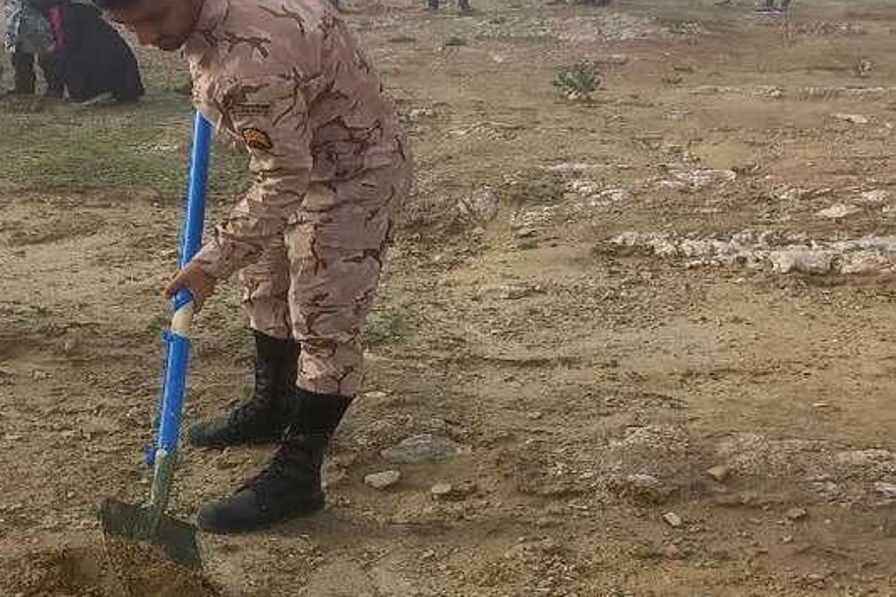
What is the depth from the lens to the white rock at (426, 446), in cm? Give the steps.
Edge pixels: (380, 453), (461, 445)
Real size across the view ≈ 22.9 cm
Size in pixels = sqrt((461 - 380)^2 + (453 - 445)^2) = 81 px
Focal length ≈ 1190 px
Distance from the camera = focal length * real size / size in pixels = 1190 * 22.9 / 81 = 336.4 cm
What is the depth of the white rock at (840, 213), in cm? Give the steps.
Edge pixels: (818, 216), (856, 207)
Real size across the view ≈ 17.0 cm
Size in pixels = sqrt((856 - 818)^2 + (216 - 207)^2) = 39 px
Distance from the camera = focal length * real size / size in pixels = 1190 * 17.0 / 39 = 518.7 cm
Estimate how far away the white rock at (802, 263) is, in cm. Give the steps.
Edge pixels: (769, 258), (835, 262)
Real size across the view ≈ 26.4 cm
Size in pixels = sqrt((835 - 769)^2 + (262 - 258)^2) = 66 px
Distance from the camera = focal length * real size / size in pixels = 1190 * 26.4 / 66 = 476.0 cm
